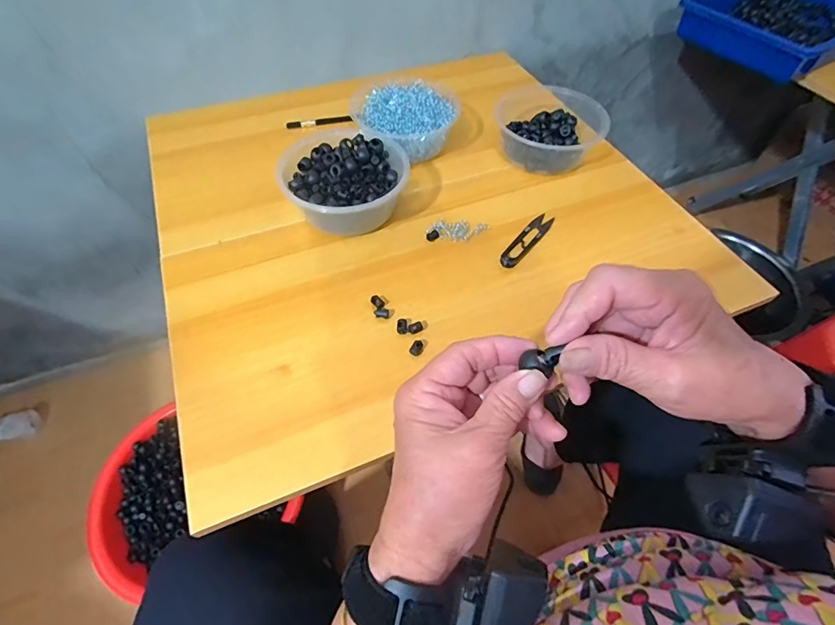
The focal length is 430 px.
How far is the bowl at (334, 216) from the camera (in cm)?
50.0
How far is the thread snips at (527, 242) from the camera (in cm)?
48.8
